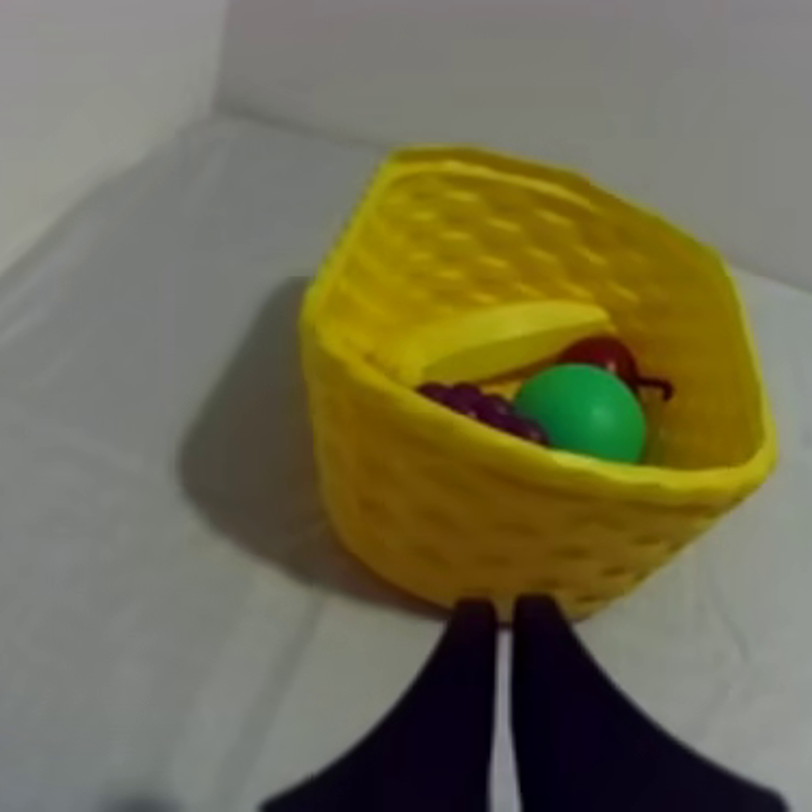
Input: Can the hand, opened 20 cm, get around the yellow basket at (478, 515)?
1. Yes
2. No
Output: 1.
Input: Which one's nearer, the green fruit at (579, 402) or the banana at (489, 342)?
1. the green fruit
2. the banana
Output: 1.
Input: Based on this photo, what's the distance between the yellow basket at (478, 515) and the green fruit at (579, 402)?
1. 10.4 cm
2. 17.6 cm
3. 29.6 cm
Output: 1.
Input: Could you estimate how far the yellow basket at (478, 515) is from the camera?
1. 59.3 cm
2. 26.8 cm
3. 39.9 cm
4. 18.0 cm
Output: 2.
